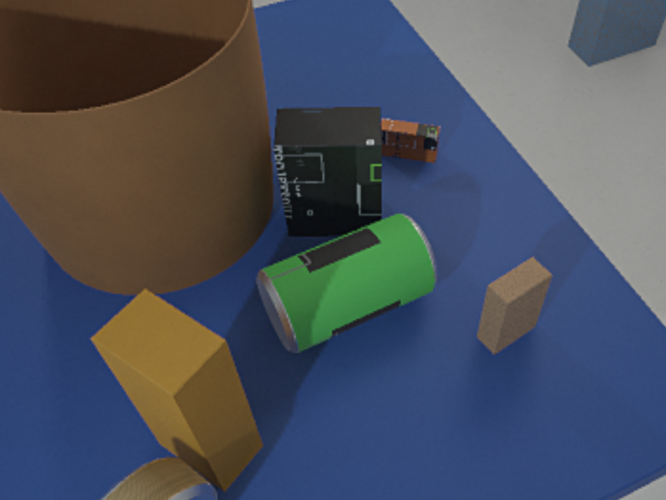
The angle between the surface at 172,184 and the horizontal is 89 degrees.
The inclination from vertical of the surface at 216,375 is 0 degrees.
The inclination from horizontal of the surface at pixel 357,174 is 90 degrees.
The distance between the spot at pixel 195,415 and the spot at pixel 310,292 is 132 mm.
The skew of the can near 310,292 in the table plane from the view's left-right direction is 26 degrees.
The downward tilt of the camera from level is 51 degrees.
